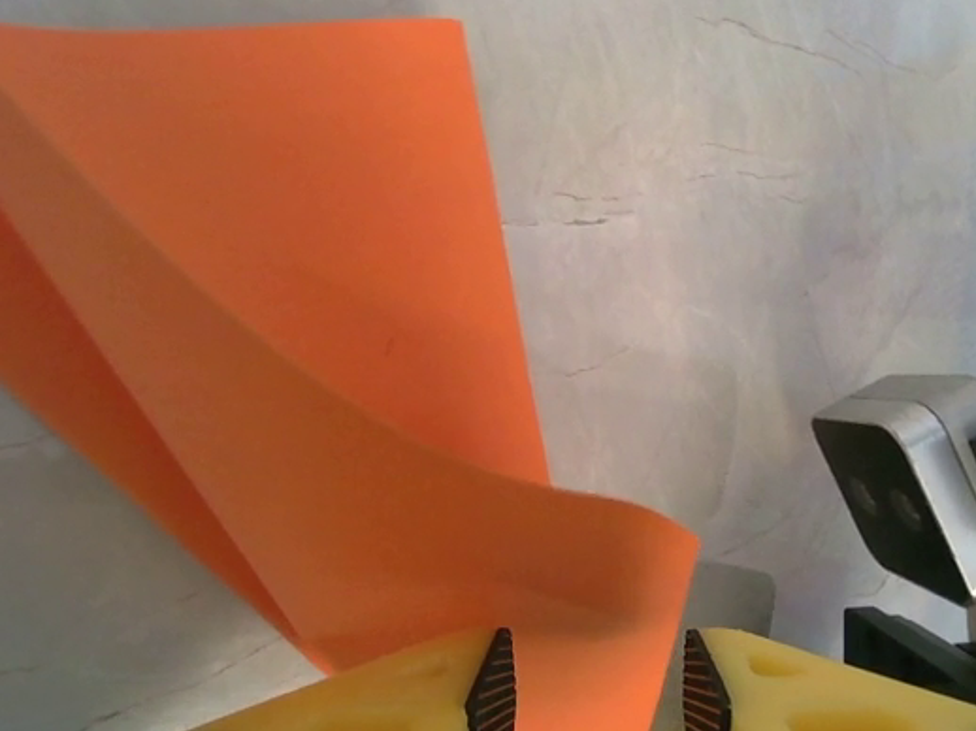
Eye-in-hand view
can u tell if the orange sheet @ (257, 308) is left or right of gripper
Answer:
left
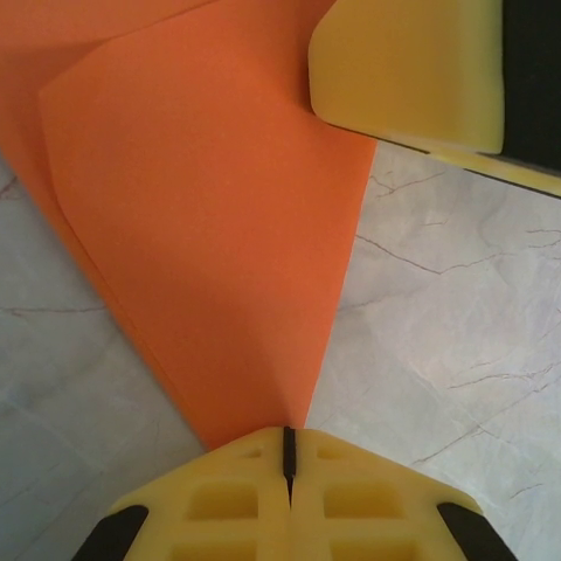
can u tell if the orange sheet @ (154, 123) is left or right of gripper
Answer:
left
